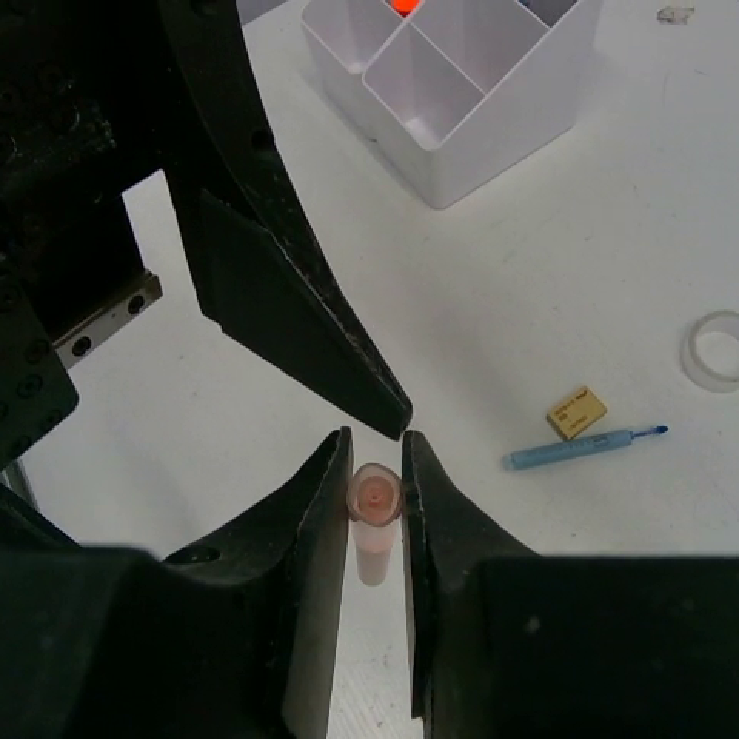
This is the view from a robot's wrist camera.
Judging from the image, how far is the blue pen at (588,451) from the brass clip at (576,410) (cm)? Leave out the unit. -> 2.7
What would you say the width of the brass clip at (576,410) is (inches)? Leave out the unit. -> 0.9
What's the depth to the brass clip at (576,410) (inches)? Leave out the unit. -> 15.3
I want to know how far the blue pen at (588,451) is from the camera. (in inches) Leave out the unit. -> 15.1
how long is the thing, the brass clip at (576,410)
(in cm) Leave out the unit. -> 3.5
